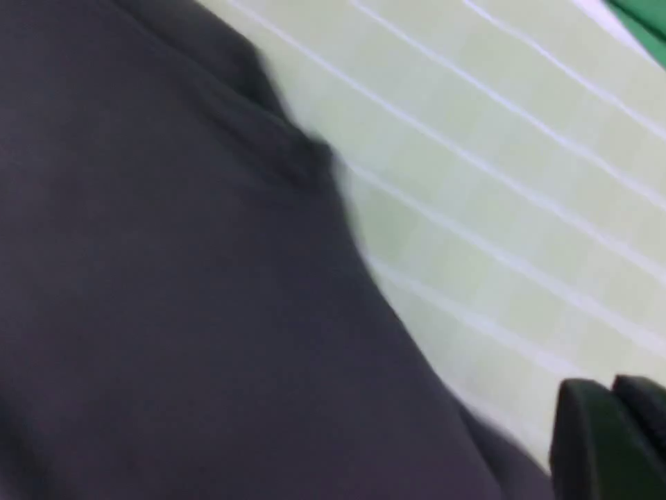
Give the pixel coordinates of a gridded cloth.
<545, 209>
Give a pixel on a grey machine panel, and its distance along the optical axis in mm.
This photo doesn't show any grey machine panel.
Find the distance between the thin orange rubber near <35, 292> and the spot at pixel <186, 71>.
I can't find the thin orange rubber in this picture.
